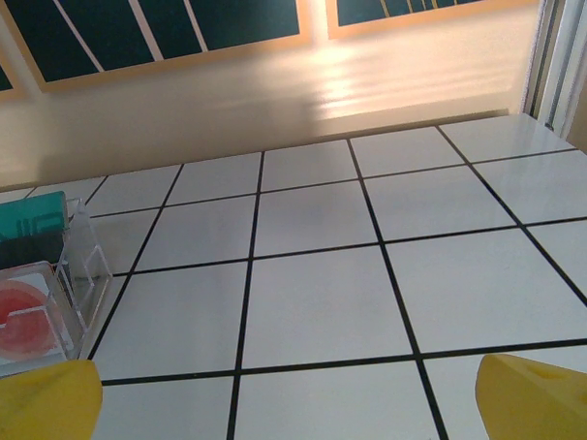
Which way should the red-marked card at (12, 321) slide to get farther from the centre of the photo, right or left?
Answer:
Left
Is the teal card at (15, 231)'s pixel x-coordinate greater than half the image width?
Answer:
No
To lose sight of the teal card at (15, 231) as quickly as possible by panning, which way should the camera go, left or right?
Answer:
Right
